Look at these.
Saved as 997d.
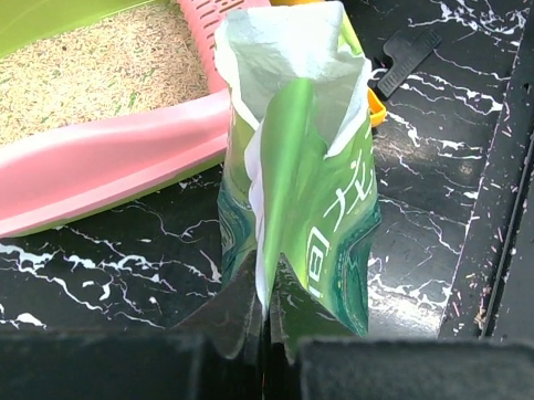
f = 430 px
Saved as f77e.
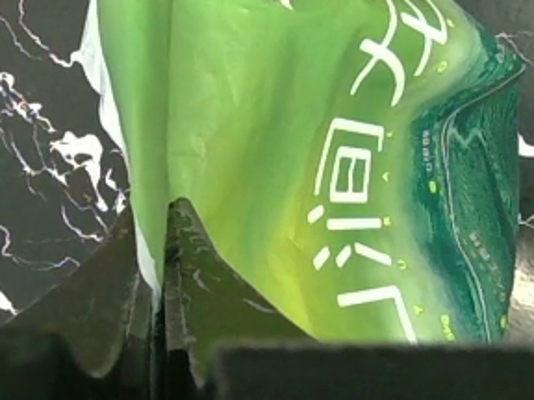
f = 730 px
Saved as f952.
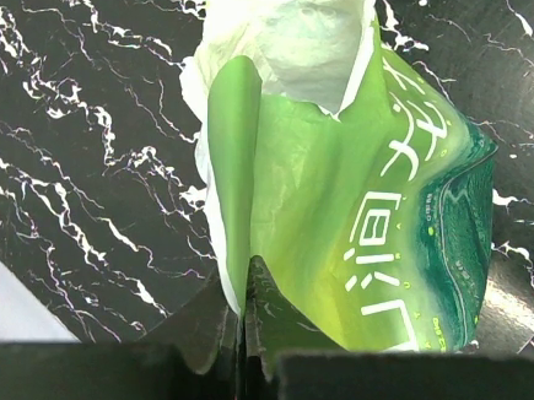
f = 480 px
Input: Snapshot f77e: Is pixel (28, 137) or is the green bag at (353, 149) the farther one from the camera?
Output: pixel (28, 137)
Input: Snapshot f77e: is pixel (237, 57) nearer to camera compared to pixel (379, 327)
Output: yes
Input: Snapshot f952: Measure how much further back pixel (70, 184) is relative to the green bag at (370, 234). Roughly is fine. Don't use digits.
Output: thirteen inches
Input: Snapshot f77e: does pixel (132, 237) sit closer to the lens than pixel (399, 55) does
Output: yes
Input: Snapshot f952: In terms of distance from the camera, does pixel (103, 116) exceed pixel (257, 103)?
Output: yes
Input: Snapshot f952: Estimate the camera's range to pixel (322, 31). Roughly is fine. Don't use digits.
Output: seven inches
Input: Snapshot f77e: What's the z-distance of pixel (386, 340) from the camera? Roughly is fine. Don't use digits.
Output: nine inches
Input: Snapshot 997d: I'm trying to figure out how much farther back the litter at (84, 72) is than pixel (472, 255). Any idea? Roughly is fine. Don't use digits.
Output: three inches
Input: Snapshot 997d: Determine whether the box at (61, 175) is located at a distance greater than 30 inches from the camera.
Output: no
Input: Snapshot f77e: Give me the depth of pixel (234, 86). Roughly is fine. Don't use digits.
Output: six inches
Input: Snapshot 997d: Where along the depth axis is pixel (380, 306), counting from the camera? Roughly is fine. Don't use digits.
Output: sixteen inches
